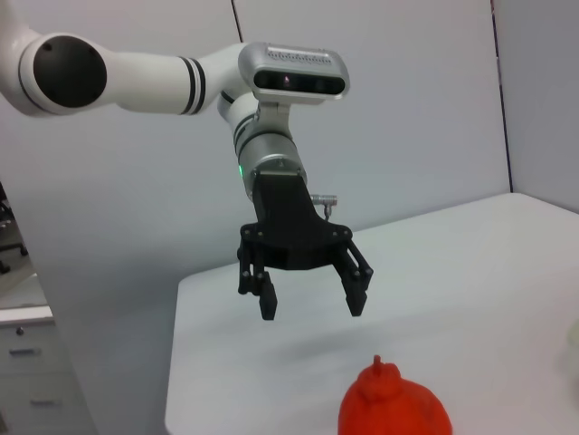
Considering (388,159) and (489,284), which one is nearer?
(489,284)

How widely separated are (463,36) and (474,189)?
0.837ft

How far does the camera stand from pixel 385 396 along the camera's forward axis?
0.393 meters

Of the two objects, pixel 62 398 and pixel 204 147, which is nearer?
pixel 204 147

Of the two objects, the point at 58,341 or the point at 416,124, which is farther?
the point at 58,341

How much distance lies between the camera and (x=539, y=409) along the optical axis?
43.8 cm

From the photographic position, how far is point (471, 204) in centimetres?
94.5

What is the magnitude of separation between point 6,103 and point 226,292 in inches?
16.34

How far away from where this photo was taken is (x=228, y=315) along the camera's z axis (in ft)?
2.378

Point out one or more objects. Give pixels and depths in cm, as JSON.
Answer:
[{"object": "orange", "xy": [394, 410], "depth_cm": 38.9}]

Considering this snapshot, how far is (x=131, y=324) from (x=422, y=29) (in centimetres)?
67.0

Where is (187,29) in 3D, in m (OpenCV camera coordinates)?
(-0.157, -0.276, 0.805)

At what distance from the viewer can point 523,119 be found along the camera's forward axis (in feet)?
2.883

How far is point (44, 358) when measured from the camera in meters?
1.495

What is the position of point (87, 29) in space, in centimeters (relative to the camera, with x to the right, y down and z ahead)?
(-29.5, -26.8, 78.3)

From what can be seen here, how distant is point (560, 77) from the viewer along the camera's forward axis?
2.519 feet

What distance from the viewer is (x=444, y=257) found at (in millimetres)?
756

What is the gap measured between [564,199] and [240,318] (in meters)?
0.519
